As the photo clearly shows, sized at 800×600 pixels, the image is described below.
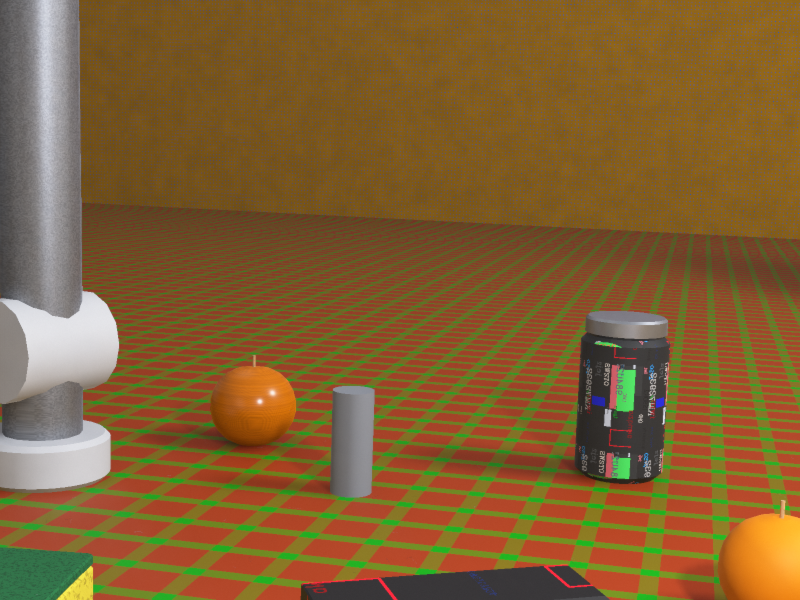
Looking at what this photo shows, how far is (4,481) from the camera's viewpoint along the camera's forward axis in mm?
926

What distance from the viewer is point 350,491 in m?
0.95

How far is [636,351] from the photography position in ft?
3.25

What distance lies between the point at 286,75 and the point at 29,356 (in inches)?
125.97

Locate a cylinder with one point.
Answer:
(352, 441)

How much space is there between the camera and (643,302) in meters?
2.14

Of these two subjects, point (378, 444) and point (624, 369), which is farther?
point (378, 444)

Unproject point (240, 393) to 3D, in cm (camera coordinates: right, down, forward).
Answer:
(-13.4, 7.9, 105.8)

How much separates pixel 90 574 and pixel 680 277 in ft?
6.59

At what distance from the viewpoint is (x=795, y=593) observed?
0.69 meters

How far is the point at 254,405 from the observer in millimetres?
1055

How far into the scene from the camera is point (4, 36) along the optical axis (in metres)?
0.91

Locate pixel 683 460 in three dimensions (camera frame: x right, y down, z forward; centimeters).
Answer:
(24.6, 13.9, 109.1)

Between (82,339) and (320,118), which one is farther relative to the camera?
(320,118)

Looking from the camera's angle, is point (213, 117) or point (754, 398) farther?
point (213, 117)

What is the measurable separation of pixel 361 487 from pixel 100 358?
0.22 m

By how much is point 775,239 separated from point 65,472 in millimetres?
3068

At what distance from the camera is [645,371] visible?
0.99 metres
